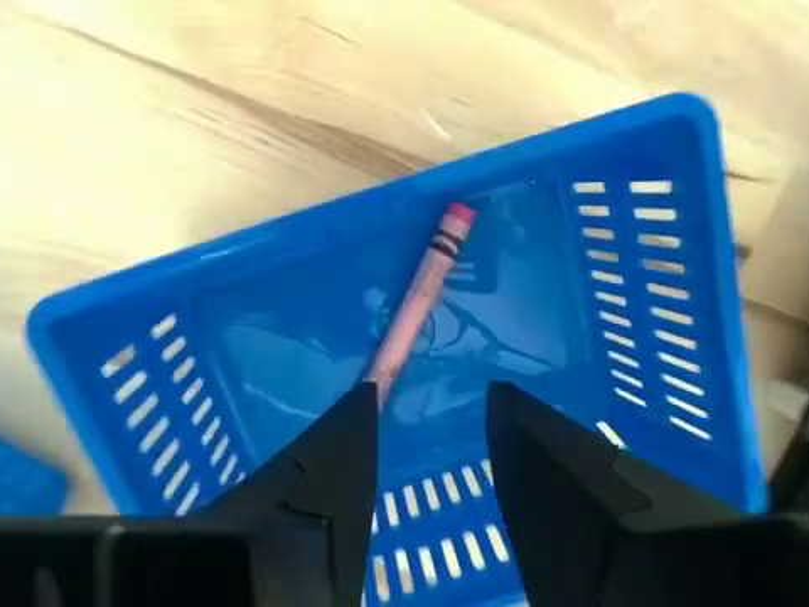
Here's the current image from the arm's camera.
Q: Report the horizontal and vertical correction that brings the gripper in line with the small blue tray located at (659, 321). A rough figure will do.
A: Just 6 centimeters right and 0 centimeters up.
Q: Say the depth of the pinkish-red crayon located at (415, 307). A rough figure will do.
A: Depth: 17 centimeters.
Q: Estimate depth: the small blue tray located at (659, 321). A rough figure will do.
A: About 14 centimeters.
